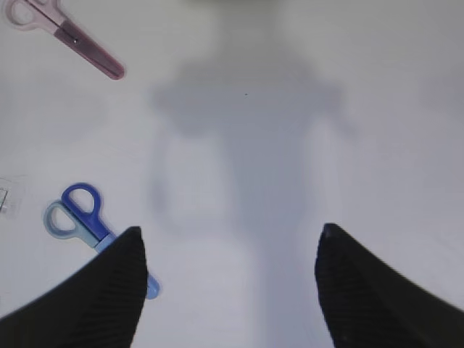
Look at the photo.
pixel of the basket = Not found
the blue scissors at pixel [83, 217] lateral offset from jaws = 5.0 inches left
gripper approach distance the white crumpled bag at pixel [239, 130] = Not in frame
